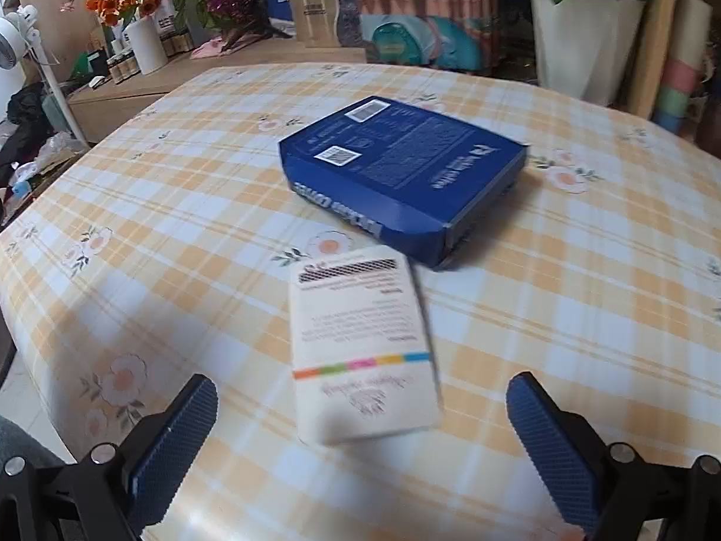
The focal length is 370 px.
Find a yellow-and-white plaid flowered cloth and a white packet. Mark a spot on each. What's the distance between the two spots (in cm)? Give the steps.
Yellow-and-white plaid flowered cloth: pixel (665, 296), depth ~ 18.7 cm
White packet: pixel (361, 358), depth ~ 17.5 cm
Offset in the image plane ~ 21.2 cm
Depth offset = 18.7 - 17.5 = 1.2 cm
Straight-line distance = sqrt(offset in the image plane**2 + depth offset**2) = sqrt(21.2**2 + 1.2**2) = 21.2 cm
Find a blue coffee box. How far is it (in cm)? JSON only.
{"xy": [413, 176], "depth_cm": 21.8}
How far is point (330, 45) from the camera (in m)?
0.67
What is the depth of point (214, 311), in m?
0.22
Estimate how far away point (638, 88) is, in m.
0.34
